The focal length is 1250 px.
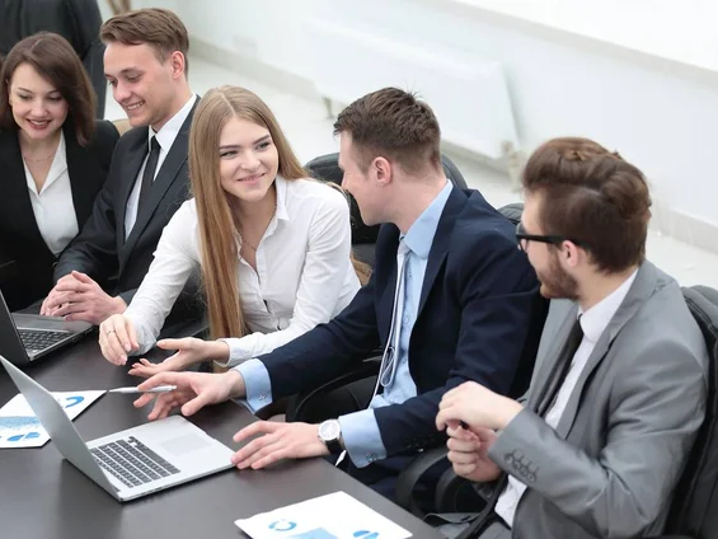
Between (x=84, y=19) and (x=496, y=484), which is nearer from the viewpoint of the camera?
(x=496, y=484)

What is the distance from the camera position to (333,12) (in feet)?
24.1

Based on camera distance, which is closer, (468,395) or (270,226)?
(468,395)

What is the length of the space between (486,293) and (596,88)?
3275 millimetres

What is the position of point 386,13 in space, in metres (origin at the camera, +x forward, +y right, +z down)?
(6.91, 0.15, -1.42)

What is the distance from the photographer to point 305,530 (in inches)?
83.0

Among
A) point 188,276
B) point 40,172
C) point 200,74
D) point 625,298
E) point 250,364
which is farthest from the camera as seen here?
point 200,74

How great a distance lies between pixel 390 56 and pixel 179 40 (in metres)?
2.99

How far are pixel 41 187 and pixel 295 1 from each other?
163 inches

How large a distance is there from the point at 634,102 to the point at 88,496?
3.79m

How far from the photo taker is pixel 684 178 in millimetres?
5367

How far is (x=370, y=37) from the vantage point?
694 cm

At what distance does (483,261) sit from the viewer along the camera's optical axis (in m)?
2.63

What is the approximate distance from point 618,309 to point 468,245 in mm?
568

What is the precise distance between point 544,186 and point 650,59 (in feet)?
11.1

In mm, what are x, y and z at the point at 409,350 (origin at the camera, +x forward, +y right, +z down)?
(2786, 113, 180)

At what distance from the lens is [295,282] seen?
325 centimetres

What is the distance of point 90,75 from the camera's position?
5470 mm

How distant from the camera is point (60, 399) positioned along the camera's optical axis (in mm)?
2719

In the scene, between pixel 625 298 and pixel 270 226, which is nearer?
pixel 625 298

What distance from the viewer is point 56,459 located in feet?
8.07

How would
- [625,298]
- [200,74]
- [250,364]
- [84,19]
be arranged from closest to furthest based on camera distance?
1. [625,298]
2. [250,364]
3. [84,19]
4. [200,74]

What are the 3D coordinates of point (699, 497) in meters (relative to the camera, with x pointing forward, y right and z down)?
(2.10, 0.57, 0.38)
